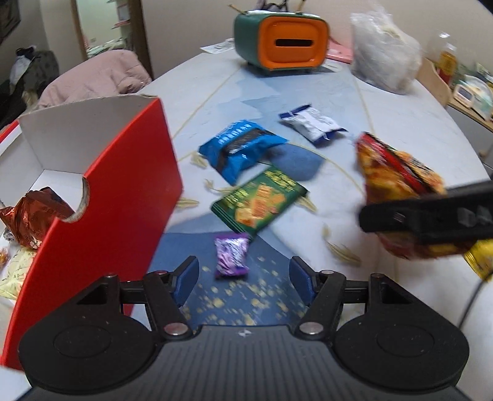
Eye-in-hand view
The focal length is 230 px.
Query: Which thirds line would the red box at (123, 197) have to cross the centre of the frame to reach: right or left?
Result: right
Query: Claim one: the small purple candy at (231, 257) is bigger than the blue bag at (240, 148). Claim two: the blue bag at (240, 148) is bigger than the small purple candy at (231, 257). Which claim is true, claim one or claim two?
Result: claim two
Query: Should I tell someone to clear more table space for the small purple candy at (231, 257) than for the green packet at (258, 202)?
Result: no
